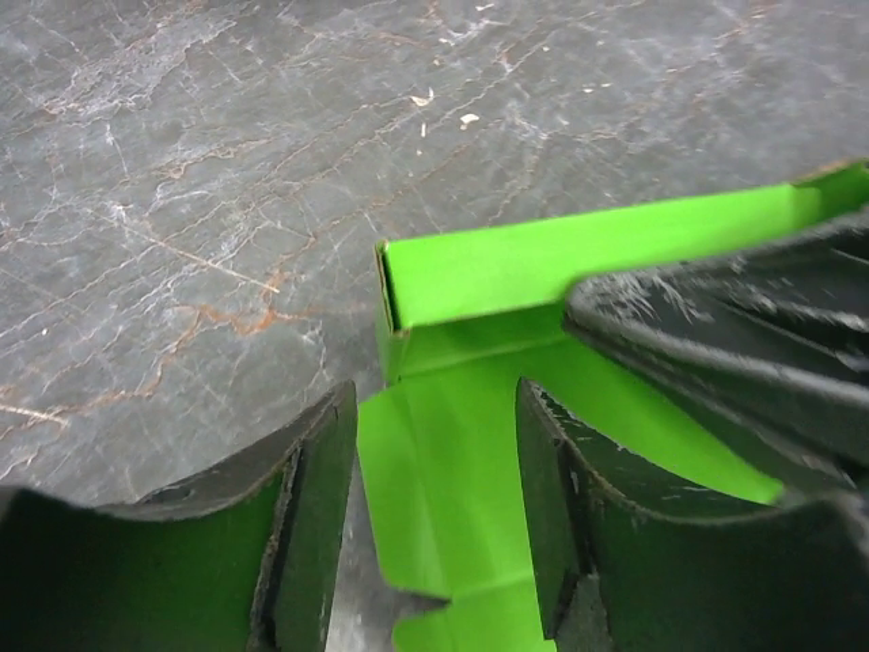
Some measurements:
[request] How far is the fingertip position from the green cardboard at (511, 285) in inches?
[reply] 1.5 in
